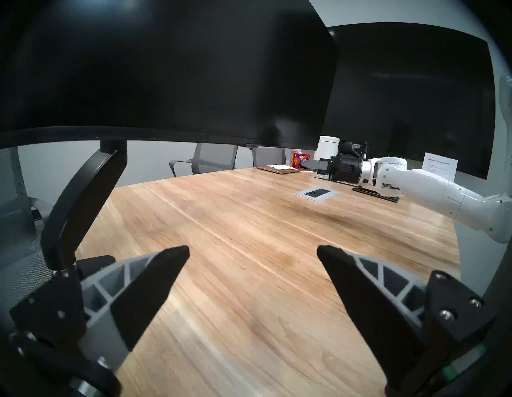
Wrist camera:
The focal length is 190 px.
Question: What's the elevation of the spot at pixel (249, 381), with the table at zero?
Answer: 0.0 centimeters

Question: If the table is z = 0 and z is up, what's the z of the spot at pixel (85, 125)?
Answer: 23.8 centimeters

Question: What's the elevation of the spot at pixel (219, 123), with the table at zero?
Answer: 24.7 centimeters

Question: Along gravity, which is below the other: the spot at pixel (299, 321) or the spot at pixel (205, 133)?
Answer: the spot at pixel (299, 321)

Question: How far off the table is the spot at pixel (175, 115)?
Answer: 25.2 centimeters

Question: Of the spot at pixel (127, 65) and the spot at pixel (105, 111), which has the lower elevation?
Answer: the spot at pixel (105, 111)

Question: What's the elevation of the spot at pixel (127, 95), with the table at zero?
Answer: 27.0 centimeters

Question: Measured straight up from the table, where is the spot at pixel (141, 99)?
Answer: 26.7 centimeters

